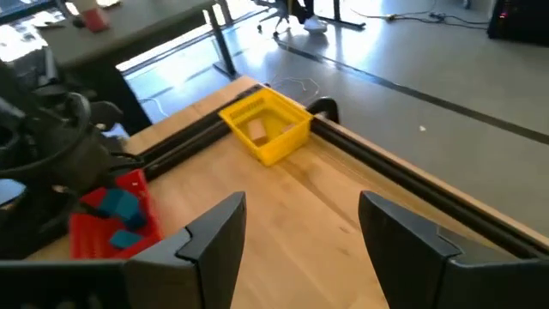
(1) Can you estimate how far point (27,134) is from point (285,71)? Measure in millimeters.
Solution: 2377 millimeters
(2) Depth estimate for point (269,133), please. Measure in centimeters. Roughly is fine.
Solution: 55 centimeters
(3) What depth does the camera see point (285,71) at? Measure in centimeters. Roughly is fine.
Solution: 251 centimeters
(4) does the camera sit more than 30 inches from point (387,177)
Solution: no
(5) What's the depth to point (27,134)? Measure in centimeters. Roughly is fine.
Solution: 27 centimeters
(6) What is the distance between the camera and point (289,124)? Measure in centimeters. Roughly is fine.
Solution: 54 centimeters
